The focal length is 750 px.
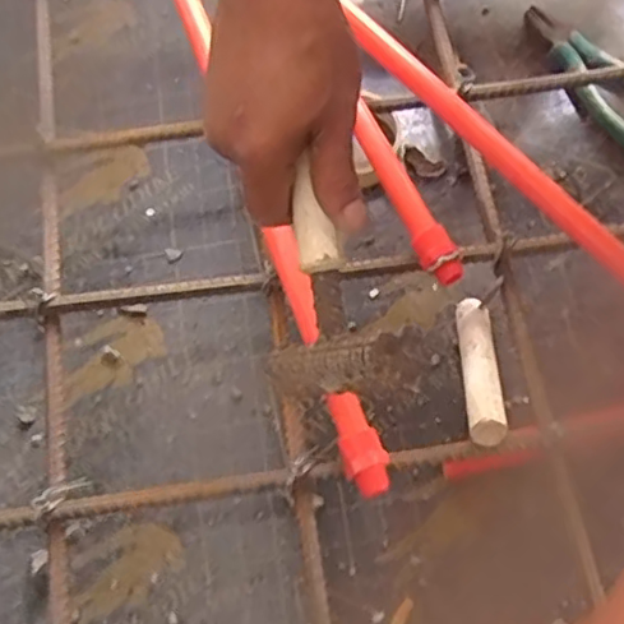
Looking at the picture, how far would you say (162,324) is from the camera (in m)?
0.627

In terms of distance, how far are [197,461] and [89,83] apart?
1.226ft

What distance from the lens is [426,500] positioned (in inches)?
21.86

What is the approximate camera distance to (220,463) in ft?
1.903

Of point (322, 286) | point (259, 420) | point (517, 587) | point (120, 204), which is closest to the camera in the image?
point (322, 286)

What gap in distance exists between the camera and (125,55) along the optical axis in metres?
0.737

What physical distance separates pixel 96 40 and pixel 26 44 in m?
0.082

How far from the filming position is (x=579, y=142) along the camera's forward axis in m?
0.661

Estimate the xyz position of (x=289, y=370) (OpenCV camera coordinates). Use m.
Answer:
(-0.013, 0.034, 0.433)

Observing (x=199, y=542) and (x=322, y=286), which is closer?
(x=322, y=286)

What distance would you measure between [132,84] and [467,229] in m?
0.340

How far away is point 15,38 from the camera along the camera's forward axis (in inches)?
30.61

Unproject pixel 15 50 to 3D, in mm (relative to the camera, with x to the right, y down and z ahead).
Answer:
(-288, -256, 770)

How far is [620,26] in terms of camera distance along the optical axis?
705mm

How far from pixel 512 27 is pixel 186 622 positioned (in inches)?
23.47

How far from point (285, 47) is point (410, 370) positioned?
167 millimetres

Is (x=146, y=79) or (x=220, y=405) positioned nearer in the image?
(x=220, y=405)

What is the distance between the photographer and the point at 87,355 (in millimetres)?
637

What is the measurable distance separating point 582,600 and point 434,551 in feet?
0.360

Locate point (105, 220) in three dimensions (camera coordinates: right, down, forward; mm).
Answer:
(-178, -79, 673)

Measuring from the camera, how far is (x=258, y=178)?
15.04 inches

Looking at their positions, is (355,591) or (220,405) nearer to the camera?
(355,591)

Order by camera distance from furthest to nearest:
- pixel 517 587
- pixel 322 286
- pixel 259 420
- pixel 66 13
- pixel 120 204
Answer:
pixel 66 13
pixel 120 204
pixel 259 420
pixel 517 587
pixel 322 286
